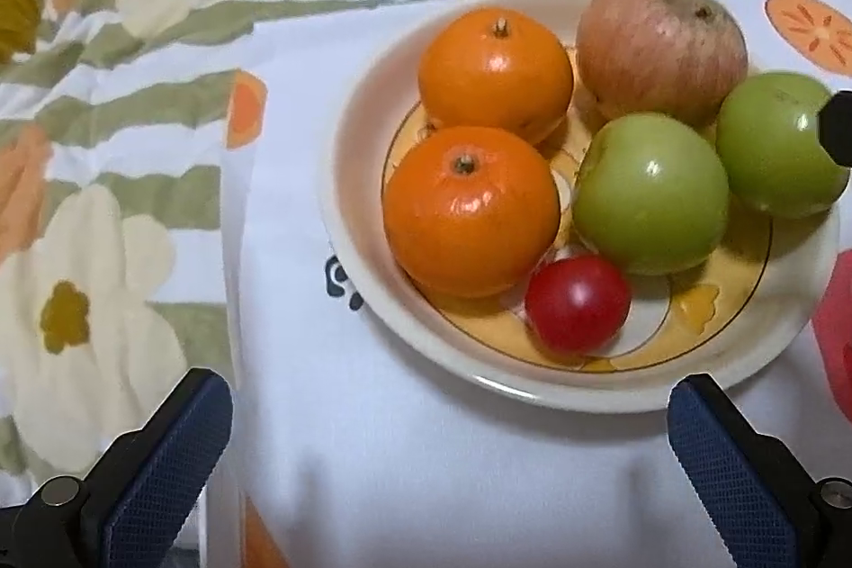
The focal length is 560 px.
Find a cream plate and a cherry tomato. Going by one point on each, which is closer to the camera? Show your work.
Cream plate: pixel (357, 229), depth ≈ 18.6 cm
Cherry tomato: pixel (578, 302), depth ≈ 16.3 cm
Depths: 16.3 < 18.6
Closer to the camera: cherry tomato
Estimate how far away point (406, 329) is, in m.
0.158
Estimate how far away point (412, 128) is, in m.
0.234
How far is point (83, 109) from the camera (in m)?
0.568
